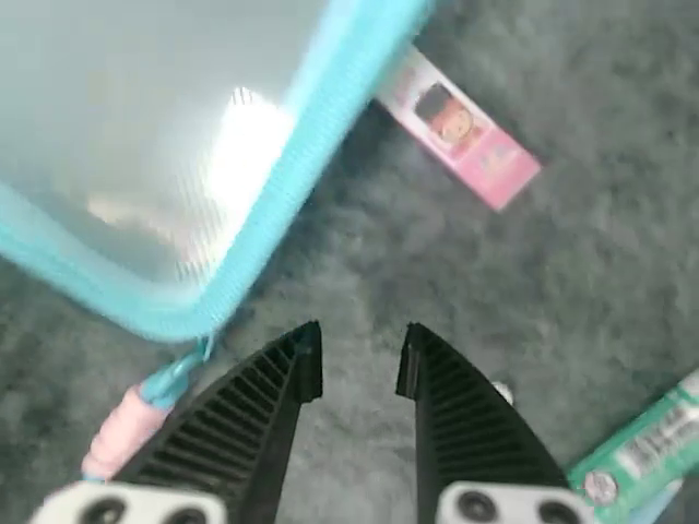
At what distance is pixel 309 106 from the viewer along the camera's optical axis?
14.0 centimetres

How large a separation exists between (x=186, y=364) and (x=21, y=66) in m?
0.099

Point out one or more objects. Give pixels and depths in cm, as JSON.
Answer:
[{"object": "pink eraser", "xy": [460, 126], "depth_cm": 14.3}, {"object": "green-and-white tube", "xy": [644, 441], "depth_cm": 15.1}]

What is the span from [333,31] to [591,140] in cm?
8.1

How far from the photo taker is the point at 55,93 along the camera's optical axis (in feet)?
0.464

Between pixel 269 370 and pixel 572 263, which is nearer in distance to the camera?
pixel 269 370

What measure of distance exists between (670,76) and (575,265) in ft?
0.198

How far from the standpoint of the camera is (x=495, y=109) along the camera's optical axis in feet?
0.471

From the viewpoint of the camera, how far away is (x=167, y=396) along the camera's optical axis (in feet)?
0.507

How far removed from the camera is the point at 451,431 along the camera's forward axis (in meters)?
0.094

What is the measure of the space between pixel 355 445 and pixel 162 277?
0.272 feet

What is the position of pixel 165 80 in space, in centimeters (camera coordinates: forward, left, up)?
(14.1, 5.6, 5.2)

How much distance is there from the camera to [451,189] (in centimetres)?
14.8

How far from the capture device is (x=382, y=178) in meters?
0.147

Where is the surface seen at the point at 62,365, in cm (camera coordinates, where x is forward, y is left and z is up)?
(15.8, 9.5, -3.3)

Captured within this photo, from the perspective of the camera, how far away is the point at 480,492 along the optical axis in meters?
0.076

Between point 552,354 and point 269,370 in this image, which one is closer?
point 269,370
